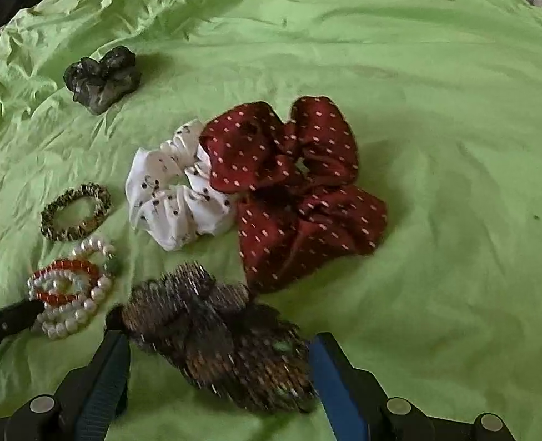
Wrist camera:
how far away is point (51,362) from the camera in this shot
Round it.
About 0.16 metres

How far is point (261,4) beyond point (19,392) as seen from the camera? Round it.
About 0.22 metres

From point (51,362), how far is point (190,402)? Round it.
About 0.10 metres

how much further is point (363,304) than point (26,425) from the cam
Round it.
About 0.09 metres

